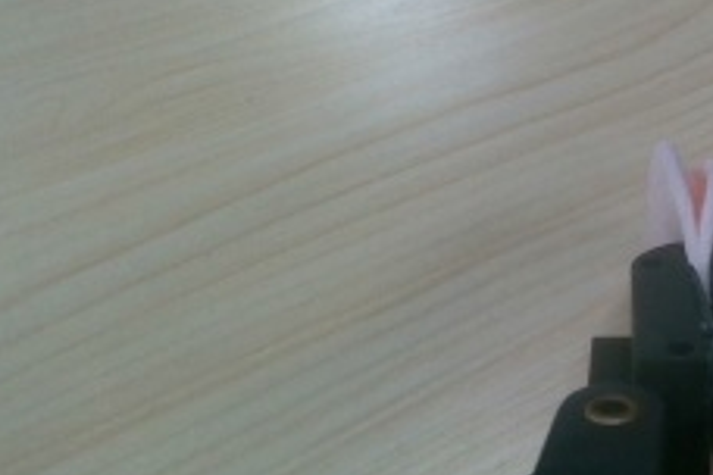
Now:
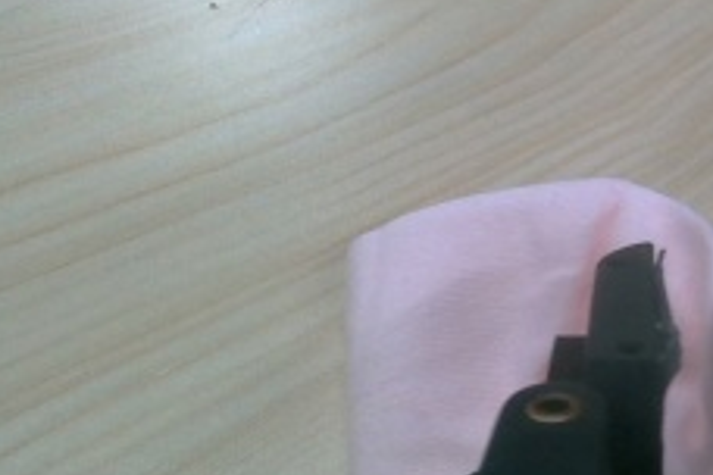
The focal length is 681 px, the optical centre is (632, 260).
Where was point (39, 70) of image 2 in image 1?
[454, 28]
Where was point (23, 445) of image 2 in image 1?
[488, 282]
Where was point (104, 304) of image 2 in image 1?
[522, 195]
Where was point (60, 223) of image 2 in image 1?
[485, 136]
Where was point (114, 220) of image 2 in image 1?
[519, 137]
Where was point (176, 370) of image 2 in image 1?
[575, 244]
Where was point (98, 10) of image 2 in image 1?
out of view
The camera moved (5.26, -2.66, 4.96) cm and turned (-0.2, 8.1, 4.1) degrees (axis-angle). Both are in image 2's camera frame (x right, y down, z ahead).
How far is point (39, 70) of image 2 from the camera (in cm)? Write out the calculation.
Same point in image 1: (454, 28)
Lens distortion: too large to triangulate
Depth by eye: about 17.2 cm
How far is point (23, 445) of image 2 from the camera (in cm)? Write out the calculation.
Same point in image 1: (488, 282)
Lens distortion: small
Corrected for the turn = (488, 282) rotated by (0.2, -8.1, -4.1) degrees = (386, 295)
Parallax in x = 386 - 23 = 363 px
Pixels from centre = 386 - 632 = -246 px
Depth = (focal length * move right - pixels from centre * move ahead) / parallax = (681 * 5.26 - (-246) * 4.96) / 363 = (3582.06 - (-1220.16)) / 363 = 4802.22 / 363 = 13.2 cm
